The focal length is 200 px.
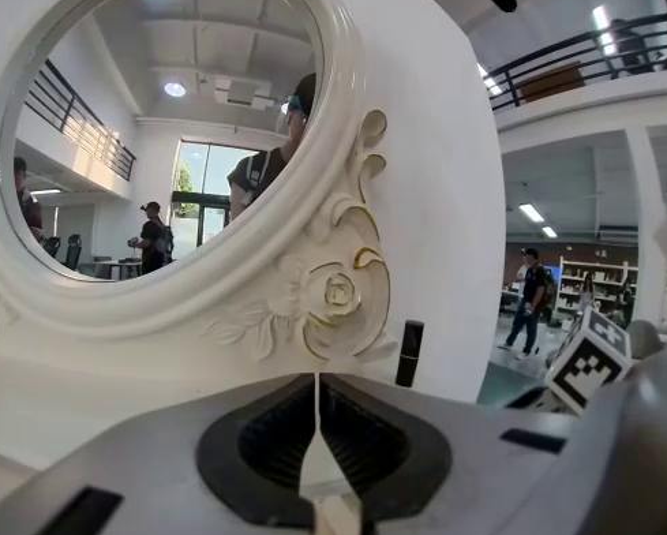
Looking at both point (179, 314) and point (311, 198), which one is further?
point (311, 198)

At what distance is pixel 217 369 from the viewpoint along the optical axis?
0.562 feet

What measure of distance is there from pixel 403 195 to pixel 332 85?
0.193m

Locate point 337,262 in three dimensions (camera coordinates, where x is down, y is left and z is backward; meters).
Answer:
(-0.005, -0.004, -0.209)

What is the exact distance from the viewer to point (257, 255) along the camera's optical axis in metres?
0.171

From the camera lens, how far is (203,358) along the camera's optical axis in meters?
0.166

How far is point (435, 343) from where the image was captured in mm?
393

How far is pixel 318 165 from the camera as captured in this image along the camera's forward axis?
0.620ft

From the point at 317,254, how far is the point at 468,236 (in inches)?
15.52

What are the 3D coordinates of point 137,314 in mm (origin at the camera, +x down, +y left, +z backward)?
(40, 162, -125)

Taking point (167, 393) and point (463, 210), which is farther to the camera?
point (463, 210)

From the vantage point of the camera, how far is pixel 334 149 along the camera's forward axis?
0.643 ft

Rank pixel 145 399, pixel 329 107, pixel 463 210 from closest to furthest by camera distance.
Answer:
pixel 145 399
pixel 329 107
pixel 463 210

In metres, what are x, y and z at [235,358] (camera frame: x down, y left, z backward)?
(0.091, 0.096, -0.179)

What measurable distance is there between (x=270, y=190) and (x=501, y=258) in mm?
690

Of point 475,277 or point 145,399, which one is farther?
point 475,277

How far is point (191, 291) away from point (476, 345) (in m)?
0.667

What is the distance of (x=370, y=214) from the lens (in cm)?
22.9

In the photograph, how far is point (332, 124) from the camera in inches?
7.59

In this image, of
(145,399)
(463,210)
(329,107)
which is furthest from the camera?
(463,210)

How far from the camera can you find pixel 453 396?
1.507 ft

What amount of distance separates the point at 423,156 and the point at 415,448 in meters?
0.409

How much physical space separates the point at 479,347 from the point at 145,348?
0.730 meters
